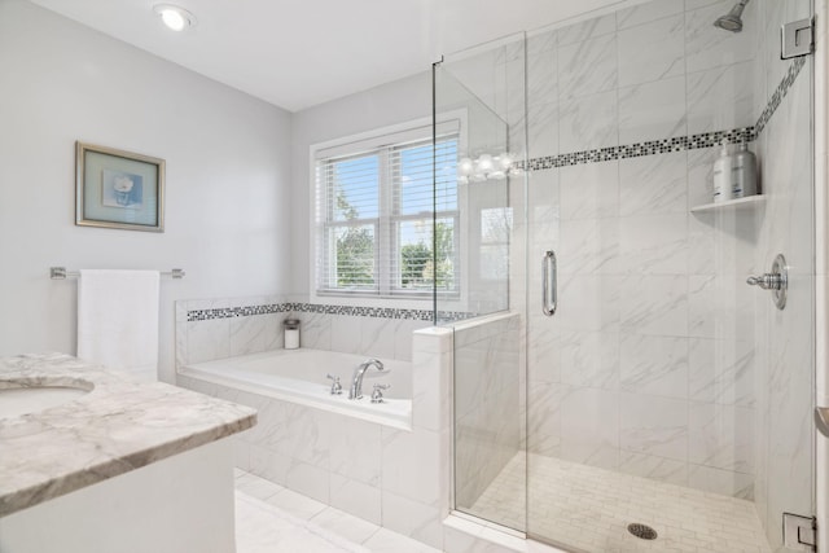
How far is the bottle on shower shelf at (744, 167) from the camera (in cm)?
171.4
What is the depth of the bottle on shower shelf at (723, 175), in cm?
177.1
